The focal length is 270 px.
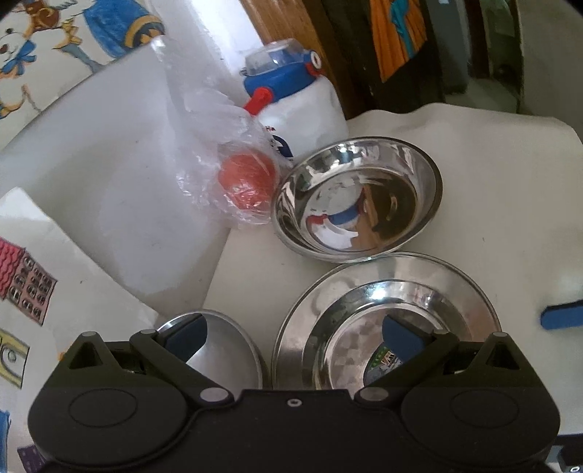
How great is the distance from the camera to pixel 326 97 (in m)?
0.276

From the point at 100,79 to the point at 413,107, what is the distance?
0.913m

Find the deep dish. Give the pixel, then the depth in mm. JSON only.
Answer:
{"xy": [359, 200], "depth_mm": 264}

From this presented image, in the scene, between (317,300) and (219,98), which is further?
(219,98)

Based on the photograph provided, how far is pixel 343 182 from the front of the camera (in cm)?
28.1

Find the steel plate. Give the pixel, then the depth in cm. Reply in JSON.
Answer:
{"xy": [348, 342], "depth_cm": 19.6}

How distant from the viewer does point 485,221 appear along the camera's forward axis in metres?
0.203

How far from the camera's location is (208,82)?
28.9 cm

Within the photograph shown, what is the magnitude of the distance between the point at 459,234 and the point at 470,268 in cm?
3.5

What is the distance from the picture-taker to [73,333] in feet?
0.475

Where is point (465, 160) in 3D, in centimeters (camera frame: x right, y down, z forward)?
(19.3, -10.1, 24.9)

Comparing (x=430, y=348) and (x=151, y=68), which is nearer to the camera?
(x=430, y=348)

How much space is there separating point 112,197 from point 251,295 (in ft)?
0.517

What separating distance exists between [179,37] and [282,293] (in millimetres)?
336

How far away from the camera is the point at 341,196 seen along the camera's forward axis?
0.272m

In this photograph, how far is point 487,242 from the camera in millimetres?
192

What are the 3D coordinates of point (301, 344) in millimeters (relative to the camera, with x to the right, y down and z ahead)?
(6, 69, 194)

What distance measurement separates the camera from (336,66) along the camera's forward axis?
35.1cm

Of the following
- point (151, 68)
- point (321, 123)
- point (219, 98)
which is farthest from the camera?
point (321, 123)
